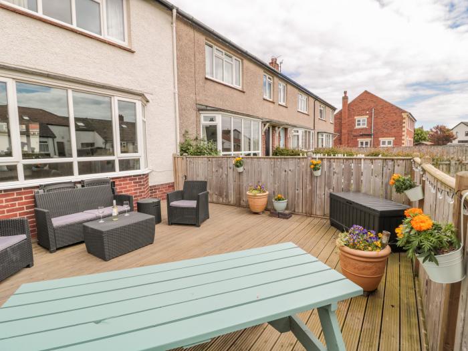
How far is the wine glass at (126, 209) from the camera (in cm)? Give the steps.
Endpoints: (125, 200), (127, 216)
True size ≈ 28.5 cm
Apparent size = sqrt((127 - 125)^2 + (216 - 200)^2) = 16 px
Focal length ≈ 240 px
Distance from the camera = focal length * true size / apparent size = 240 * 28.5 / 16 = 427.5 cm
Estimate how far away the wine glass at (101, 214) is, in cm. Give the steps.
Endpoints: (100, 206), (101, 223)
True size ≈ 28.1 cm
Apparent size = sqrt((101 - 100)^2 + (223 - 206)^2) = 17 px
Distance from the camera = focal length * true size / apparent size = 240 * 28.1 / 17 = 396.7 cm
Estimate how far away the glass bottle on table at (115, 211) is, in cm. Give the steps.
Endpoints: (115, 200), (114, 220)
True size ≈ 35.5 cm
Apparent size = sqrt((115 - 114)^2 + (220 - 200)^2) = 20 px
Distance from the camera = focal length * true size / apparent size = 240 * 35.5 / 20 = 426.0 cm
